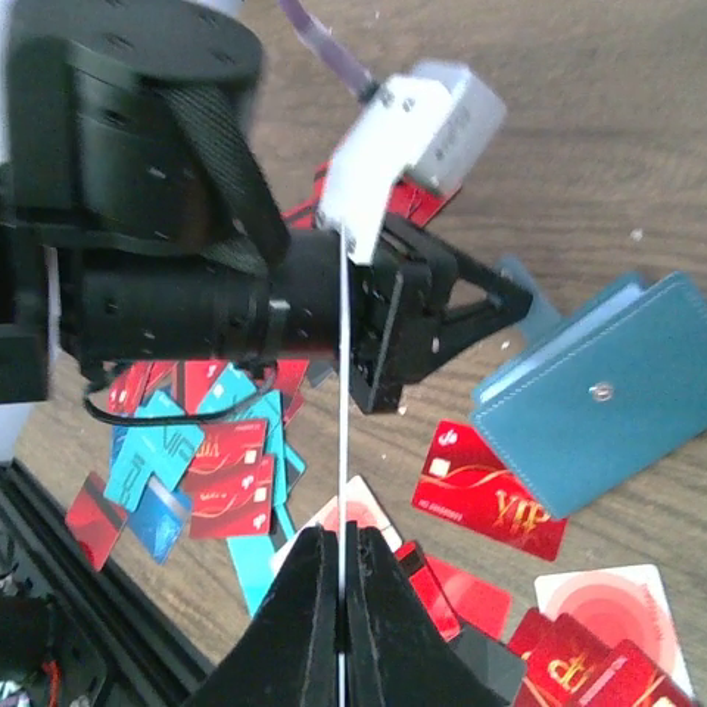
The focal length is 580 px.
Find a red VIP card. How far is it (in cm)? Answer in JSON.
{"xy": [439, 604], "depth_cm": 30.0}
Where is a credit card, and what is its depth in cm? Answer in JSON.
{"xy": [158, 522], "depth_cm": 45.9}
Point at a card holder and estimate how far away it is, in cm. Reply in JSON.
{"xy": [642, 383], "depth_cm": 24.3}
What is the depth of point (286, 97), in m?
0.58
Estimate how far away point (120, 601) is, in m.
0.45
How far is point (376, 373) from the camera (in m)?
0.22
